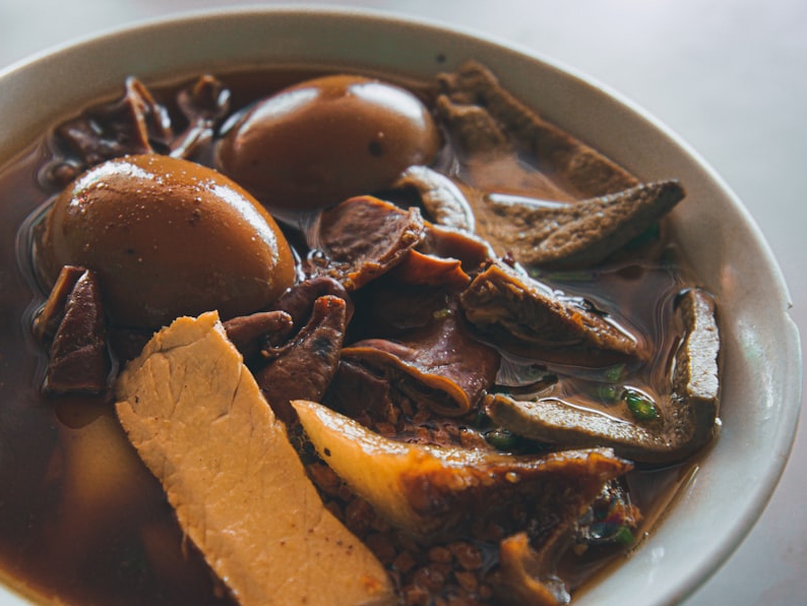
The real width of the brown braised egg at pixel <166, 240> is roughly 0.034 m.
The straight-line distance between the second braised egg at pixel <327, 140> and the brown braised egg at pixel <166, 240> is 0.053 m.
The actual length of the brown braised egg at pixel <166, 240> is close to 0.051 m.
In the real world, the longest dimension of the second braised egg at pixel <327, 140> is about 0.051 m.
